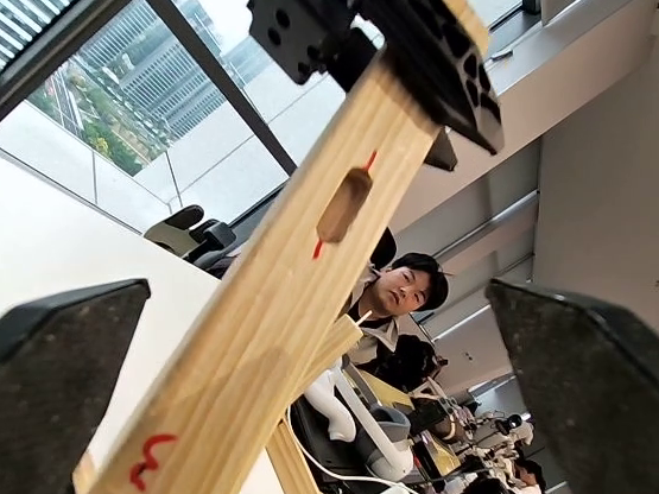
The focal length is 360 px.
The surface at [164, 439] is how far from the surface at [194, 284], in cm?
Best guess: 56.2 cm.
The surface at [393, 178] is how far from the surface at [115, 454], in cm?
Best guess: 11.4 cm.
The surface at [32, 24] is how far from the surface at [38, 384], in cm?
Best guess: 169.8 cm.
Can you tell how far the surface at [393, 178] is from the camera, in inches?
The camera is 5.1 in from the surface at [393, 178].
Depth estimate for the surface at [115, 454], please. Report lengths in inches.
About 3.1 in.
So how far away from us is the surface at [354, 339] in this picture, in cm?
Looks like 32.5 cm.
